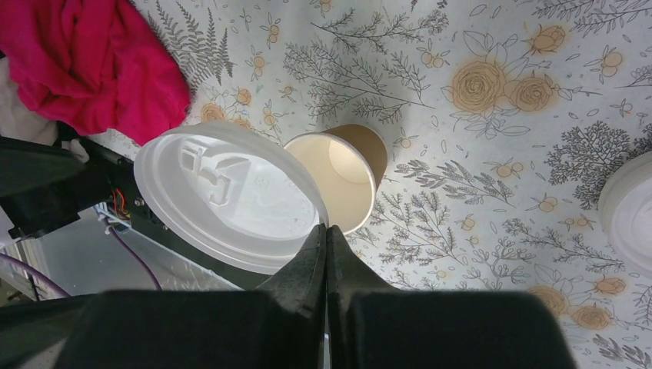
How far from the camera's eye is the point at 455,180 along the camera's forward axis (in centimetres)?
31.2

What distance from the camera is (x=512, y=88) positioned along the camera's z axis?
26.5 centimetres

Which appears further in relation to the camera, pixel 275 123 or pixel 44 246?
pixel 44 246

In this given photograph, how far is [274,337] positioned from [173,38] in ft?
1.40

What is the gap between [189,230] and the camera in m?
0.17

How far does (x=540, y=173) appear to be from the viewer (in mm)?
280

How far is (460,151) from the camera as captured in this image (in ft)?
0.98

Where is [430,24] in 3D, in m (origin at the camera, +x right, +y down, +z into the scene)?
(0.083, -0.134, 0.270)

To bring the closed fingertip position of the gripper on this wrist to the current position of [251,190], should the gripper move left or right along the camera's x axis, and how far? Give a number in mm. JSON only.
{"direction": "left", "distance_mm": 35}

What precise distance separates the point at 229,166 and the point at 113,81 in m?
0.38

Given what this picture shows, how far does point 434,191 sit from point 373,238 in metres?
0.09

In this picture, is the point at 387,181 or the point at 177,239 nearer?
the point at 387,181

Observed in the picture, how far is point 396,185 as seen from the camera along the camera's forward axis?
338 mm

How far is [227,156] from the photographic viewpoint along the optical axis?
14.4 centimetres

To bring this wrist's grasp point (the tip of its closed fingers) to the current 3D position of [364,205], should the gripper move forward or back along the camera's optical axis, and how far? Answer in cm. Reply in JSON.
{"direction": "forward", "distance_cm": 12.8}

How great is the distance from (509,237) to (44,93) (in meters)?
0.55

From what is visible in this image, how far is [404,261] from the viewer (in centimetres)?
36.9

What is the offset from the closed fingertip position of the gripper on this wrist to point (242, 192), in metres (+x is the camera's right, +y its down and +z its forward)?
(-0.040, -0.016, 0.007)

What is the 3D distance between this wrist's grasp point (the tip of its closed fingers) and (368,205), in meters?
0.12

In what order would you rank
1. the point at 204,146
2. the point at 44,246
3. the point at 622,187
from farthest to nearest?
the point at 44,246, the point at 622,187, the point at 204,146

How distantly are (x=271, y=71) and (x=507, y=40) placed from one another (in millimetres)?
216

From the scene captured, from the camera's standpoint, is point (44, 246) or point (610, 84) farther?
point (44, 246)

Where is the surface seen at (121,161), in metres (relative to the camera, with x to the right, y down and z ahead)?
(-0.317, -0.042, 0.503)

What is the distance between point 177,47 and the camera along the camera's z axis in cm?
38.0

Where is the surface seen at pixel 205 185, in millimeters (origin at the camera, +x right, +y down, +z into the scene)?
(-60, -1, 160)

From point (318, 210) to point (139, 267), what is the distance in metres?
0.59

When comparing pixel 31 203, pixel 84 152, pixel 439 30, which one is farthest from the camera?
pixel 84 152
